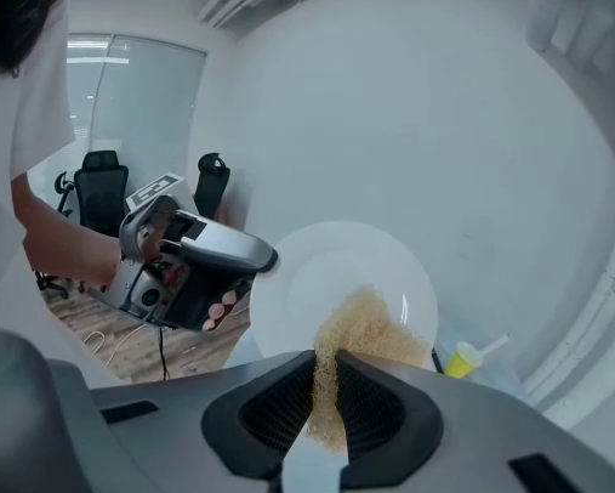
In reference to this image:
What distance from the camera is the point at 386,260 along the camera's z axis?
0.147 metres

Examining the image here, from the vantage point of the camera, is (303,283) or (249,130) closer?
(303,283)

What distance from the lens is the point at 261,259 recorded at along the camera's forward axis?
142 mm

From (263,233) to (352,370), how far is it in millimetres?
1436

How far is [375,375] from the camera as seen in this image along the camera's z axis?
0.067 meters

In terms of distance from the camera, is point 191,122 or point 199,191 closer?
point 199,191

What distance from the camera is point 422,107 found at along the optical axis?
2.014 feet

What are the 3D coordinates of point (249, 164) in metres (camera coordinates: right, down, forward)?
(-0.495, -0.692, 1.476)

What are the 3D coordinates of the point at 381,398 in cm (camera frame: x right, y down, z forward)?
(2.9, 6.2, 5.7)

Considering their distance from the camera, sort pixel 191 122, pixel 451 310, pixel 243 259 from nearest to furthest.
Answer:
1. pixel 243 259
2. pixel 451 310
3. pixel 191 122

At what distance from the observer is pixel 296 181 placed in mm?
1154

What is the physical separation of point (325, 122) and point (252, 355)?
3.726 ft

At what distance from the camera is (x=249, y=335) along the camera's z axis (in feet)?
1.202

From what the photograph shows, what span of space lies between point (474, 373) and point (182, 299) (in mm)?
634

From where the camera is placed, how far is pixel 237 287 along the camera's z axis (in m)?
0.161

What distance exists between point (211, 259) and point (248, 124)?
1731 mm

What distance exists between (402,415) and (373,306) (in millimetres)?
75

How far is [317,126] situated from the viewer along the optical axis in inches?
39.03

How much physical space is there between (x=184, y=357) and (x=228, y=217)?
1.356m

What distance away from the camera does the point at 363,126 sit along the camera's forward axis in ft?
2.674

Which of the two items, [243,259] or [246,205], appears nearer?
[243,259]

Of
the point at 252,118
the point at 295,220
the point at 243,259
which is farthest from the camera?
the point at 252,118

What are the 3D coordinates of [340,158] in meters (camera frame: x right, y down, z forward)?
(0.168, -0.474, 0.929)
